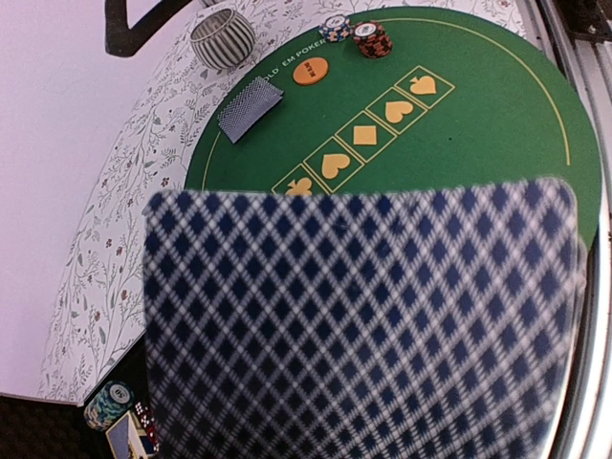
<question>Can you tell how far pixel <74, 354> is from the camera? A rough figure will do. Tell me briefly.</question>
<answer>Depth: 0.41 m.</answer>
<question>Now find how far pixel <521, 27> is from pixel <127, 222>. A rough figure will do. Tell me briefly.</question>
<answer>Close to 0.61 m.</answer>
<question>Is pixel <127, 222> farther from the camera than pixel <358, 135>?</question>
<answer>Yes</answer>
